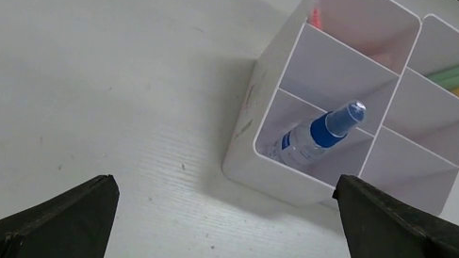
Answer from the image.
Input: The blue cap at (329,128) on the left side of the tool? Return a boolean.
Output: False
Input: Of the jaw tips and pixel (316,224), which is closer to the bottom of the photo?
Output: Pixel (316,224).
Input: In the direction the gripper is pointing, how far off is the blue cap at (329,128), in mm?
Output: 87 mm forward.
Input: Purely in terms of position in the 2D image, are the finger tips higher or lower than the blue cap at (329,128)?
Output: Lower.
